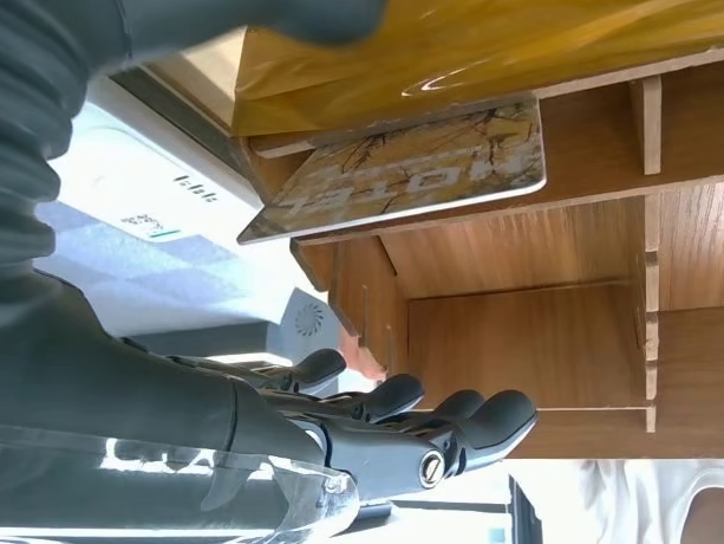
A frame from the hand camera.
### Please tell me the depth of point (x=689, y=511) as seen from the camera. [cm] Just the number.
65.7

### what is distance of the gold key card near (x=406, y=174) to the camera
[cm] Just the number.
9.6

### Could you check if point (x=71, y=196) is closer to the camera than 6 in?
No.

